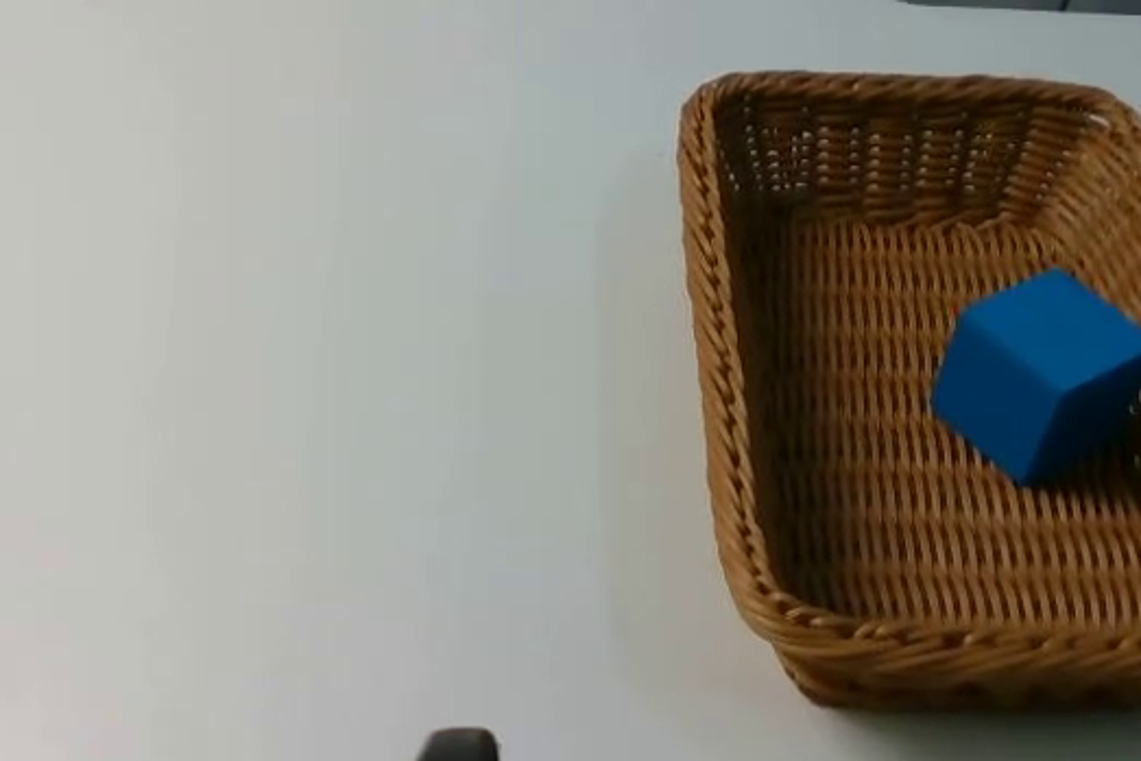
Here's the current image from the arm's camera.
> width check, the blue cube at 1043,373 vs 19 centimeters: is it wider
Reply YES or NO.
NO
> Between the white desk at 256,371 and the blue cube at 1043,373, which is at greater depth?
white desk
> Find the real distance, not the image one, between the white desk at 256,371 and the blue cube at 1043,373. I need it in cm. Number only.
30.3
